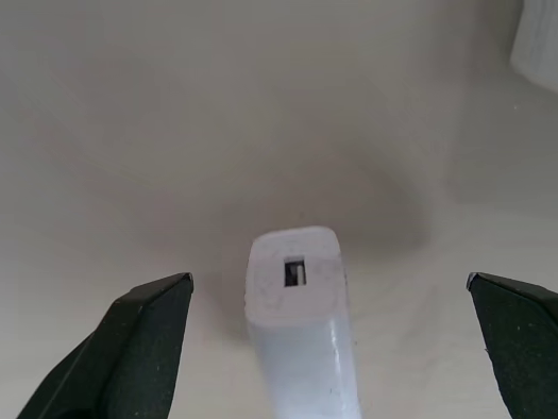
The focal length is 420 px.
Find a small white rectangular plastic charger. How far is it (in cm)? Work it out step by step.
Pixel: (302, 334)
Opposite edges: (254, 346), (350, 336)
Size in pixels = sqrt((350 - 254)^2 + (346 - 336)^2) = 97 px
True size: about 2.1 cm
Distance from the camera = focal length * true size / size in pixels = 420 * 2.1 / 97 = 9.1 cm
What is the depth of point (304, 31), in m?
0.09
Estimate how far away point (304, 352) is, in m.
0.09
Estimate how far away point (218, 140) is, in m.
0.10
